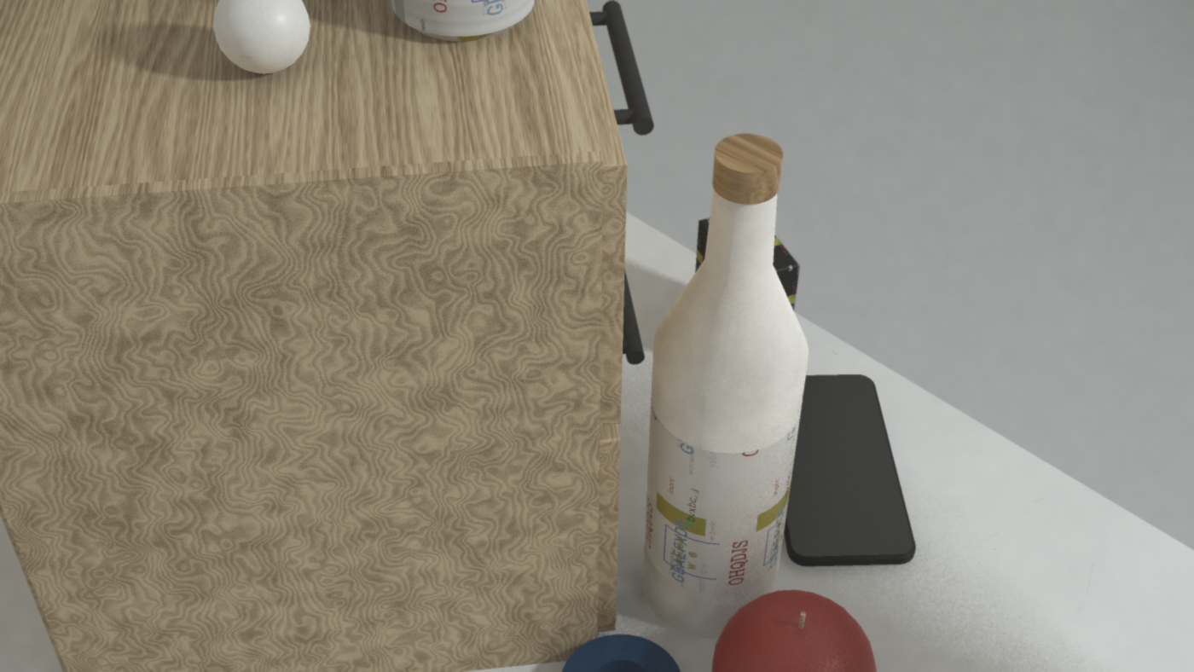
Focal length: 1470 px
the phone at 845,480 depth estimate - 90cm
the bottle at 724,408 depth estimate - 70cm
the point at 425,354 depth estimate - 64cm
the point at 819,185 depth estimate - 225cm
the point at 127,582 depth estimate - 72cm
